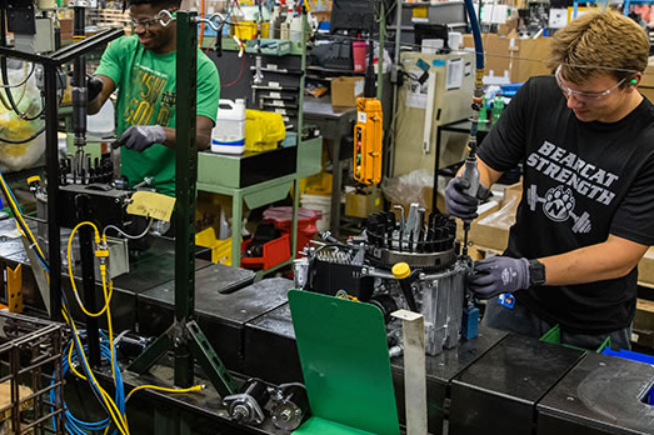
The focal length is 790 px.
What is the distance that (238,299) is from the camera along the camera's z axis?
170 cm

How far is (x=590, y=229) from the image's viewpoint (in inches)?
71.8

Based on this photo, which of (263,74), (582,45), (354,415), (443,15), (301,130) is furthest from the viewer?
(443,15)

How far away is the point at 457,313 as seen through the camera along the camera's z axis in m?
1.49

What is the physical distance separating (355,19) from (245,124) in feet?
8.28

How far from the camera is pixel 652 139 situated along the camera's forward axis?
171 cm

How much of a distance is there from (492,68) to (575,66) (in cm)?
554

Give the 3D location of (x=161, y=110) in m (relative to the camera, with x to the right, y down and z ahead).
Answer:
(-0.53, -0.34, 2.51)

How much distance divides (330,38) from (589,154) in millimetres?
4411

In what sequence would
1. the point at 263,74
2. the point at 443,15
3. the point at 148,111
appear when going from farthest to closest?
the point at 443,15, the point at 263,74, the point at 148,111

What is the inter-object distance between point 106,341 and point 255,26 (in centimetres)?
432

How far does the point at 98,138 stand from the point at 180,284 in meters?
2.42

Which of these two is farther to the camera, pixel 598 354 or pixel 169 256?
pixel 169 256

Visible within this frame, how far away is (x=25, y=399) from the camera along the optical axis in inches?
37.8

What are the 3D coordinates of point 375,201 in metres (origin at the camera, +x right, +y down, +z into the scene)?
(0.32, -0.11, 5.17)

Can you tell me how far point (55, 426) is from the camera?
1.04m

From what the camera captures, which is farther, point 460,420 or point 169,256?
point 169,256

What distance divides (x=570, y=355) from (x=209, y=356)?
67 cm

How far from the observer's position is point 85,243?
1426mm

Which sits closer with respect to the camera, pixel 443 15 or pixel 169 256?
pixel 169 256

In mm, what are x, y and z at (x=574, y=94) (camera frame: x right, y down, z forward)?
(540, -270, 1723)

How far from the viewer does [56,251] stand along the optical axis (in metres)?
1.39

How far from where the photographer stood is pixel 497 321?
2.07 meters
